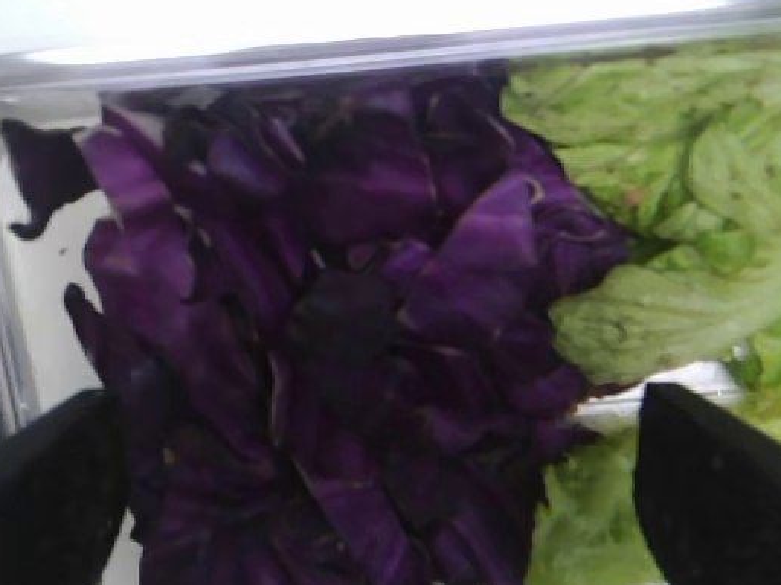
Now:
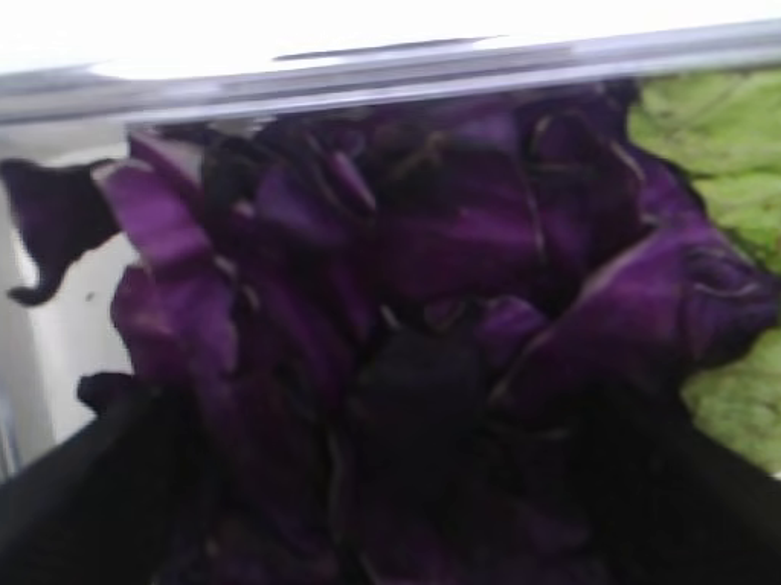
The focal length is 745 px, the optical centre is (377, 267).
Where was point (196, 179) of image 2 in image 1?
[158, 142]
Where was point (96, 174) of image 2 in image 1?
[76, 137]
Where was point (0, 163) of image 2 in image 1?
[2, 122]
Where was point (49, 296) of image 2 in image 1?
[38, 233]
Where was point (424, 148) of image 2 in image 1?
[339, 109]
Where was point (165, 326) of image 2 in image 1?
[131, 266]
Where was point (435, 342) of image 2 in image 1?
[354, 277]
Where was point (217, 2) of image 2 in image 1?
[174, 3]
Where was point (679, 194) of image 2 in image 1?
[545, 160]
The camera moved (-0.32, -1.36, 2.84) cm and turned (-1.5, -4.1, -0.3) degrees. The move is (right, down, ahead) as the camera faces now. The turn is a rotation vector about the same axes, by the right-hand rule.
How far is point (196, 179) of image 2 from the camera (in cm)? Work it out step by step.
Same point in image 1: (158, 142)
Lens distortion: small
Without the rotation = (158, 142) rotated by (1.5, 4.1, 0.3) degrees = (215, 123)
Shift in y = 123 - 179 = -56 px
Pixels from centre = 123 - 267 = -144 px
Depth = (focal length * move down - pixels from centre * move ahead) / shift = (745 * (-1.36) - (-144) * 2.84) / (-56) = (-1013.2 - (-408.96)) / (-56) = -604.24 / (-56) = 10.8 cm
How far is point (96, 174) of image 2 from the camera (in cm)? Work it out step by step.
Same point in image 1: (76, 137)
Lens distortion: small
Without the rotation = (76, 137) rotated by (1.5, 4.1, 0.3) degrees = (136, 119)
Shift in y = 119 - 174 = -55 px
Pixels from centre = 119 - 267 = -148 px
Depth = (focal length * move down - pixels from centre * move ahead) / shift = (745 * (-1.36) - (-148) * 2.84) / (-55) = (-1013.2 - (-420.32)) / (-55) = -592.88 / (-55) = 10.8 cm
